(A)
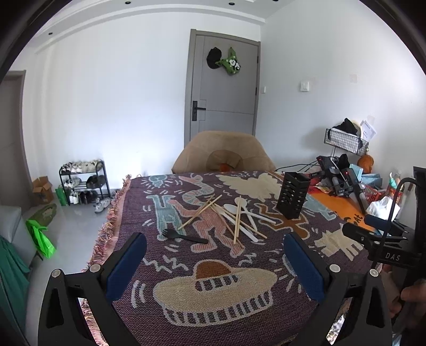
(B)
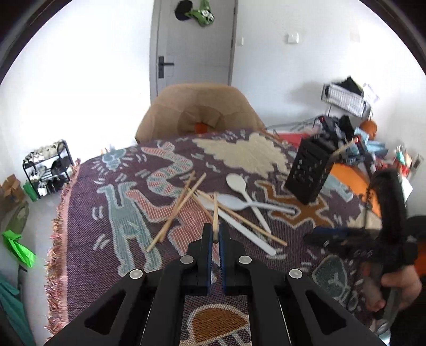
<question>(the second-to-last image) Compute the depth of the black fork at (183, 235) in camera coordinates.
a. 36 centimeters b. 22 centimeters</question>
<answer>a</answer>
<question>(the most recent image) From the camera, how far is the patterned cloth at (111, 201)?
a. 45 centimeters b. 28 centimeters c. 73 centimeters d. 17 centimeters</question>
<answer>b</answer>
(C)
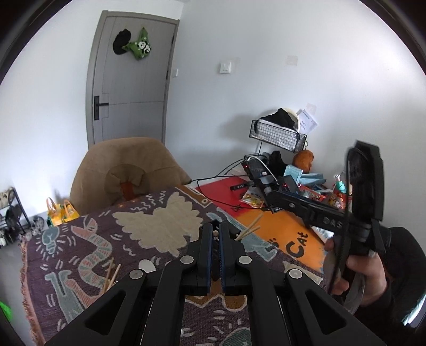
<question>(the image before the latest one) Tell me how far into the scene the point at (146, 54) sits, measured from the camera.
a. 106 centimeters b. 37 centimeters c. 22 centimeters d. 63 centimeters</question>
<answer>a</answer>
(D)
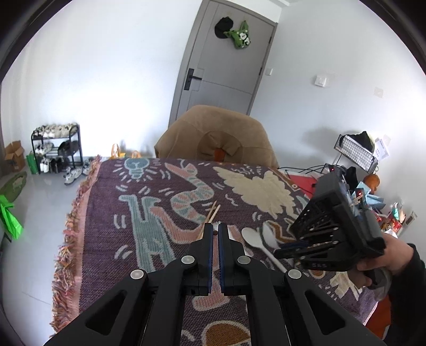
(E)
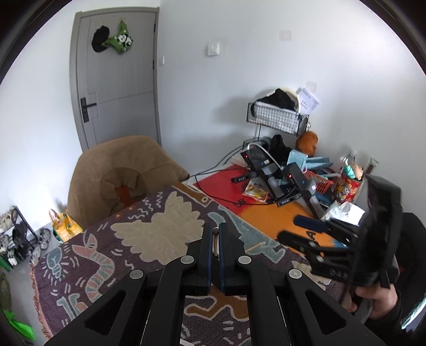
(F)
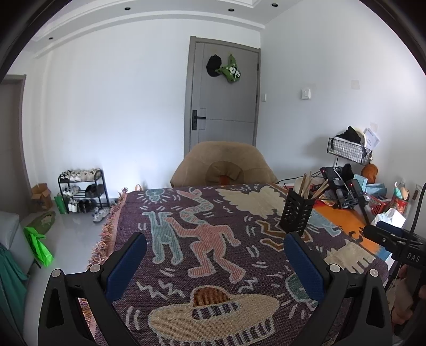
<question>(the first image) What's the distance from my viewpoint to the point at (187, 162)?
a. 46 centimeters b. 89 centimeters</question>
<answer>b</answer>
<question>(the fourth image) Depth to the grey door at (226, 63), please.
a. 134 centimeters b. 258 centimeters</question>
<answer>a</answer>
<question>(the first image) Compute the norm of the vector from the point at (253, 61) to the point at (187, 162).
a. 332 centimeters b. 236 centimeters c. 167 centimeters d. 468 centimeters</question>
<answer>c</answer>
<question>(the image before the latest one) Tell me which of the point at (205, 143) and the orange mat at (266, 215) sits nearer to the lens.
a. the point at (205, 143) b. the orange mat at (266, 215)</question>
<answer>b</answer>
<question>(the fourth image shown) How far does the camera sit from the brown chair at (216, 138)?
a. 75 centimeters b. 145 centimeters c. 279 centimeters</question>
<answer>a</answer>
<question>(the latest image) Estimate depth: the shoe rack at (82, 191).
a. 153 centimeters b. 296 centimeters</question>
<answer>a</answer>
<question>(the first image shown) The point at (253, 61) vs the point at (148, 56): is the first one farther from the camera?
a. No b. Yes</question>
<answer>b</answer>
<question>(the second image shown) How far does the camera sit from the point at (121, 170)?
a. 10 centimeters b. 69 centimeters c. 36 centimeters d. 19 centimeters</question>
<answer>c</answer>
